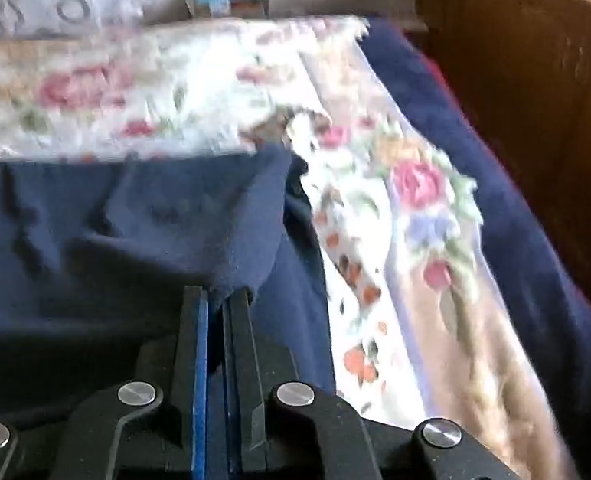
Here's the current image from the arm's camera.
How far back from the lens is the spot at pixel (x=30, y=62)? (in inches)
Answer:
47 inches
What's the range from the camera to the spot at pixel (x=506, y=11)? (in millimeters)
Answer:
1442 millimeters
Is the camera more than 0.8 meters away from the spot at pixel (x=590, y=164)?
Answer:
yes
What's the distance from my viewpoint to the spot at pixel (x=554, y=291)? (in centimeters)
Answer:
55 centimeters
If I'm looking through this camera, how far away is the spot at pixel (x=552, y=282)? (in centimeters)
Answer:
56 centimeters
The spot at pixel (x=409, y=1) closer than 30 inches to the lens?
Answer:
no
